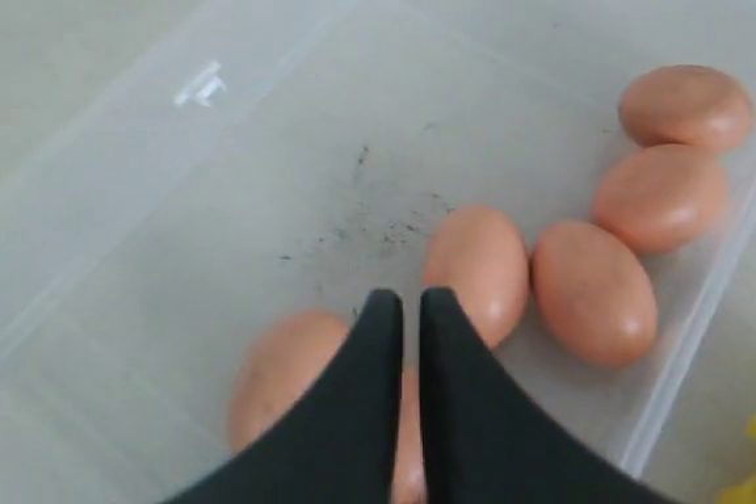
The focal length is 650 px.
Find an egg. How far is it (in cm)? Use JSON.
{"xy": [479, 265], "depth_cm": 24.3}
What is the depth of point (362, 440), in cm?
7.1
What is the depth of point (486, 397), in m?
0.08
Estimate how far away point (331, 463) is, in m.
0.07
